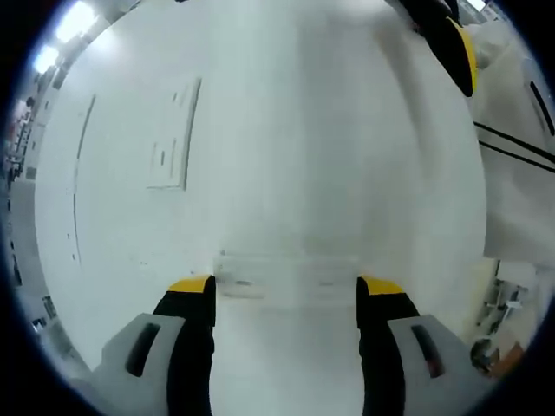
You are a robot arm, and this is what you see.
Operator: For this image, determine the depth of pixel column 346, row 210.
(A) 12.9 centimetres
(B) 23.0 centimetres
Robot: (A)
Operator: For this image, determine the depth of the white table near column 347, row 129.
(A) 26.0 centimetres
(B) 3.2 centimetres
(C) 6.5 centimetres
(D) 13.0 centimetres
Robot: (D)
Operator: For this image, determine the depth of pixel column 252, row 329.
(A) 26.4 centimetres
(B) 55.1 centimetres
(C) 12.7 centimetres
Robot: (C)
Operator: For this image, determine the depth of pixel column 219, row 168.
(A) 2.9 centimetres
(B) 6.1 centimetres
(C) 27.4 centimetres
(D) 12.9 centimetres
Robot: (D)
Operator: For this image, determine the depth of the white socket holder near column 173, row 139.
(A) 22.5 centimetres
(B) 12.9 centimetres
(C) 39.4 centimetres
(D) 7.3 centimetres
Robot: (B)
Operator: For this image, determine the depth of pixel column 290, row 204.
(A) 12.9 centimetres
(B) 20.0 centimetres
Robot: (A)
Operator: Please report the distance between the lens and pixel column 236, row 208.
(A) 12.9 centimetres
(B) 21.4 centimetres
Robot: (A)
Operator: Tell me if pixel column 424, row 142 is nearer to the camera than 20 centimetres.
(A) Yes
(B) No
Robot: (A)
